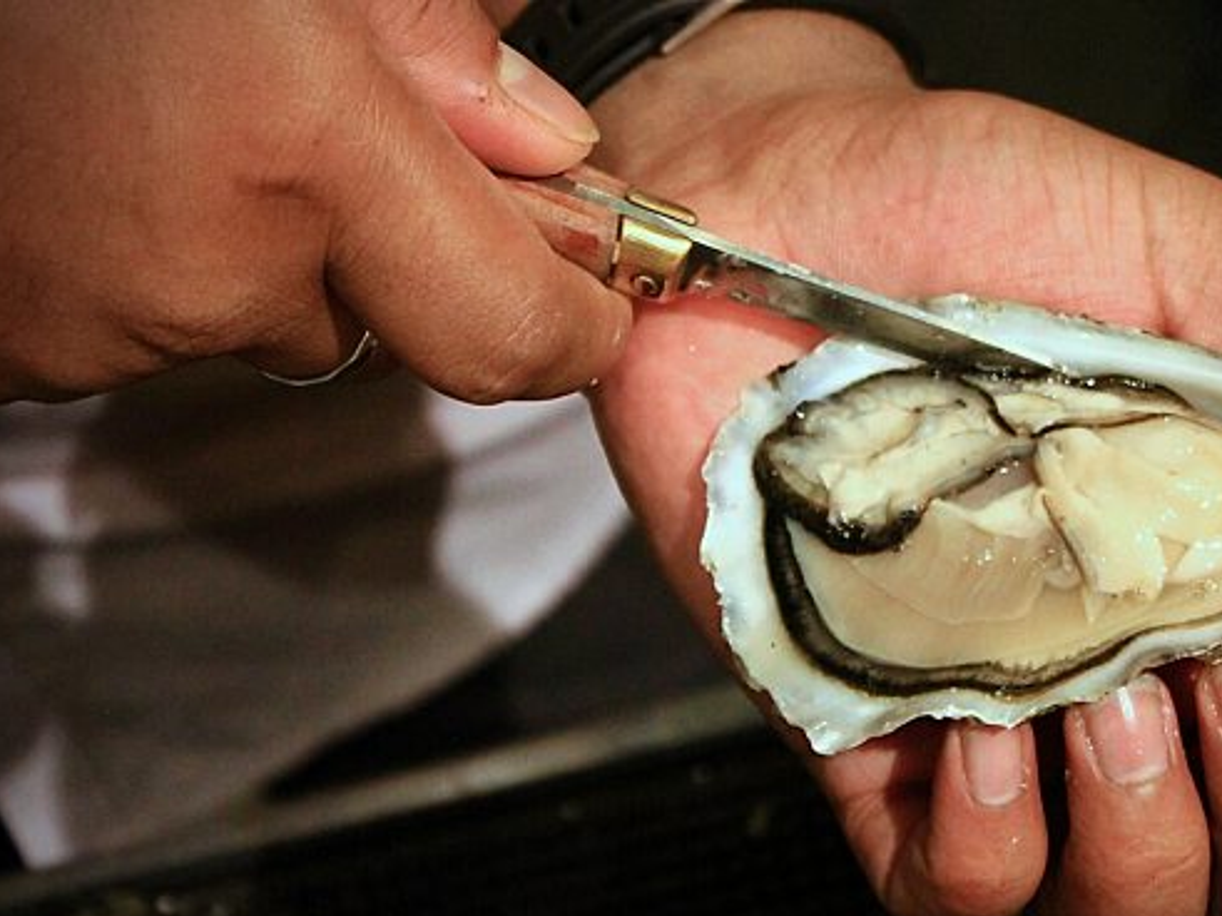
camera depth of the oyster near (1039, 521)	11.5 inches
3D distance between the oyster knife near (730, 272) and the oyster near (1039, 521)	2.2 inches
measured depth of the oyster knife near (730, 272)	11.1 inches
